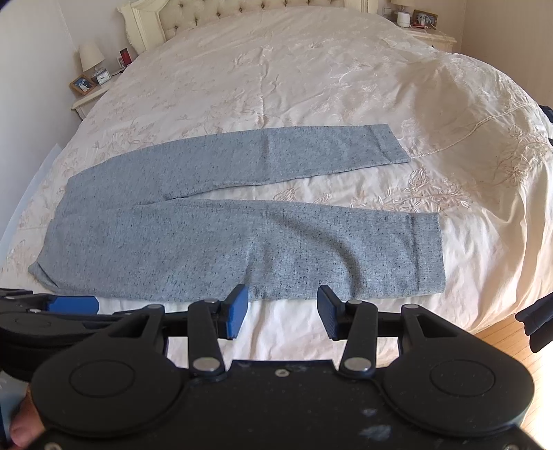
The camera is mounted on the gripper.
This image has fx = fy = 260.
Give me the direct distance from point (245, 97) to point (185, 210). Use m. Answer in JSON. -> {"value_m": 0.411}
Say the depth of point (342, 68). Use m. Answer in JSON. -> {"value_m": 0.744}
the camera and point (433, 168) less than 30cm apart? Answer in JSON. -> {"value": false}
